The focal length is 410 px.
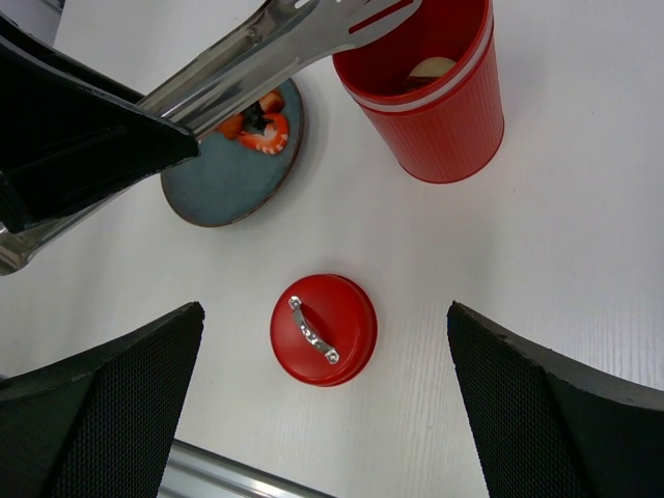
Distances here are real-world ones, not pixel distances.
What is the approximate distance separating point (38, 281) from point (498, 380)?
72.4 cm

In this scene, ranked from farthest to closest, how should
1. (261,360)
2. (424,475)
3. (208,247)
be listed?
1. (208,247)
2. (261,360)
3. (424,475)

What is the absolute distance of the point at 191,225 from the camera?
51.2cm

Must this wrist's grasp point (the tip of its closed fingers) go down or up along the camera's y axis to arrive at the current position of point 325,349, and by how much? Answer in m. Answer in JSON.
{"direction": "down", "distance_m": 0.068}

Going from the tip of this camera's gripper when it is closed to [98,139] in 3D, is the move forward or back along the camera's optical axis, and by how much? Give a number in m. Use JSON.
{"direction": "forward", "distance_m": 0.021}

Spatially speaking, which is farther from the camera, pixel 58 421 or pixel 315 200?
pixel 315 200

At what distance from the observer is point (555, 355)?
0.306 ft

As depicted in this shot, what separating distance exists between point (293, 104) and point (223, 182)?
0.12m

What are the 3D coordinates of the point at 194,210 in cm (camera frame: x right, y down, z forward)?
(-16.5, -5.1, 48.9)

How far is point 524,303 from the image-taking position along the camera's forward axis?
335mm

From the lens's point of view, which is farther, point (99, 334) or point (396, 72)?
point (99, 334)

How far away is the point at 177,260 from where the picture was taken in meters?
0.51

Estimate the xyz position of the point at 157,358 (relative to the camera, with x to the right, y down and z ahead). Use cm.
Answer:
(-4.8, 2.9, 11.1)

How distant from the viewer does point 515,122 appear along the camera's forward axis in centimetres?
36.8

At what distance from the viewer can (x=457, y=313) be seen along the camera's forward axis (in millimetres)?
139

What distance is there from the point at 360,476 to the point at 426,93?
1.054 ft

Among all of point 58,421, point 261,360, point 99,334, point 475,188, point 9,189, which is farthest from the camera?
point 99,334

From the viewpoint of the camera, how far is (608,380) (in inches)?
3.14

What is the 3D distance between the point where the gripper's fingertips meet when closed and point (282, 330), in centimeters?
26.1

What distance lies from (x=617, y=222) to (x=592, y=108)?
10.2cm

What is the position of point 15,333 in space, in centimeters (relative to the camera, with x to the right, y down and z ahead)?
(-49.5, 12.7, 62.7)

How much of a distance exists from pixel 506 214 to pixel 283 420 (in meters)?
0.29

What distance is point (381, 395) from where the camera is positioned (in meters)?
0.37

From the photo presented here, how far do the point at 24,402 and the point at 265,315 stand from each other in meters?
0.38

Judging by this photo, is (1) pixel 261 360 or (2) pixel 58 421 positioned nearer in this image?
(2) pixel 58 421

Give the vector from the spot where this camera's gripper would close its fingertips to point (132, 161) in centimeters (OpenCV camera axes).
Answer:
(-8.6, -6.1, 3.3)

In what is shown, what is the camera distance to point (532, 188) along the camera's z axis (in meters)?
0.35
